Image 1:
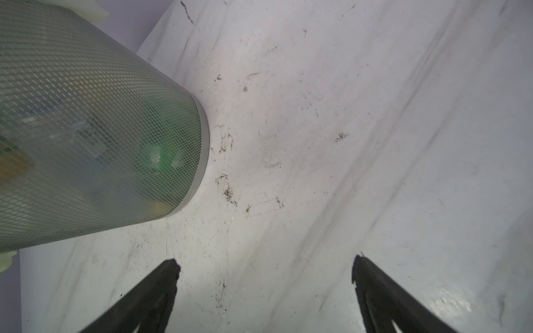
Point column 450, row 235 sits 155 mm from the camera.
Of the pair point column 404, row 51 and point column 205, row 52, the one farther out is point column 205, row 52.
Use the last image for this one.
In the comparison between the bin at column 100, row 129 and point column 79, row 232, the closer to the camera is the bin at column 100, row 129.
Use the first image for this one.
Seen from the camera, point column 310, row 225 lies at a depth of 205 mm.
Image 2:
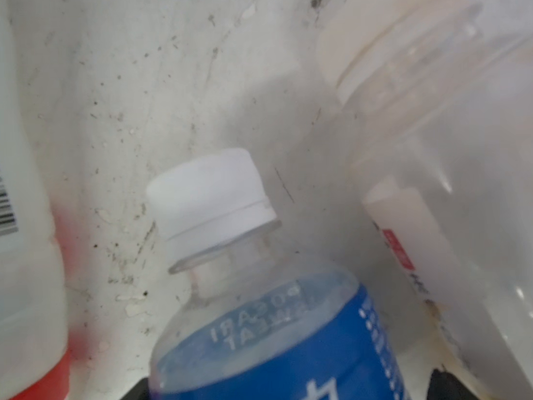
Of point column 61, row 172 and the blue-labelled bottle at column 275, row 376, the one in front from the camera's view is the blue-labelled bottle at column 275, row 376.
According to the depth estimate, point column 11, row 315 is 99 mm from the camera.
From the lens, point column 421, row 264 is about 72 mm away.
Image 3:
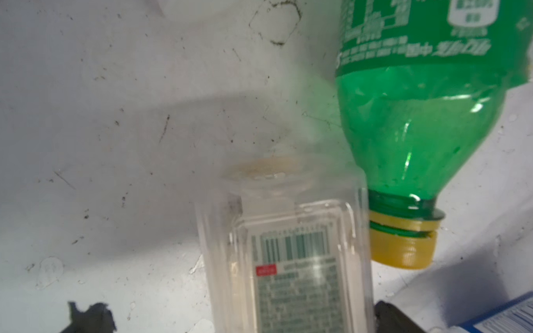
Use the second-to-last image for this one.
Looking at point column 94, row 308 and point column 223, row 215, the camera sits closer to point column 223, row 215.
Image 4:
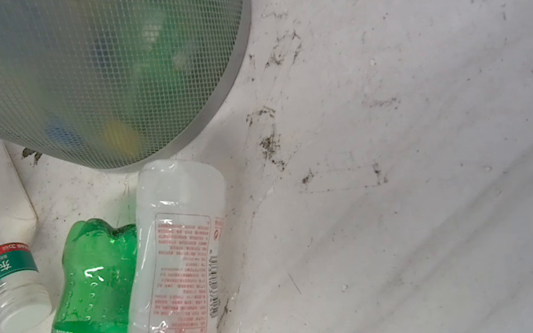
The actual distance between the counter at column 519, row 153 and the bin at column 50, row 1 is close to 244 mm.
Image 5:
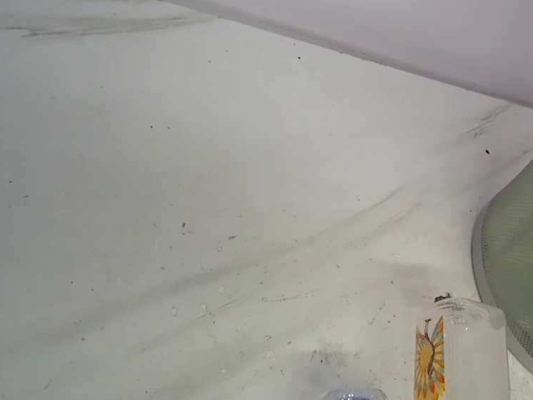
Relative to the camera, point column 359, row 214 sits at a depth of 430 mm.
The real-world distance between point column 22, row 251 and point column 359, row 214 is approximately 241 mm.
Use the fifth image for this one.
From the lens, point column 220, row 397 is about 334 mm away.
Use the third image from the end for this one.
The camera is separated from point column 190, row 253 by 134 mm.
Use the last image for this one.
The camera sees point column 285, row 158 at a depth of 440 mm.
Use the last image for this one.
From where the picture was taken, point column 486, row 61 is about 560 mm away.
